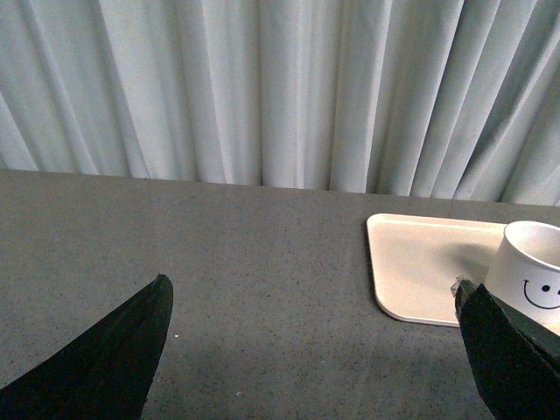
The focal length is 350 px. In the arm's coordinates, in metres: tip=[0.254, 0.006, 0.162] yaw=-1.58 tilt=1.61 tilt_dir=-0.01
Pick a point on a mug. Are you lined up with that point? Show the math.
Mug: pixel (523, 273)
Going straight down, the gripper lands: below the image
Gap right in the image ≈ 0.241 m
Gap up in the image ≈ 0.200 m
Image right, in the arm's axes = (cos(yaw), sin(yaw)) = (cos(-1.58), sin(-1.58)) = (-0.009, -1.000)
Image up, in the arm's axes = (-sin(yaw), cos(yaw)) = (1.000, -0.009)
Move = gap right × image right + gap up × image up = 0.241 × (-0.009, -1.000) + 0.200 × (1.000, -0.009) = (0.198, -0.243) m
Target = tip + move = (0.254, 0.006) + (0.198, -0.243) = (0.452, -0.237) m
Distance to move = √(0.198² + (-0.243)²) = 0.313 m
Lined up (within 0.02 m)? 0.313 ≥ 0.02, so no
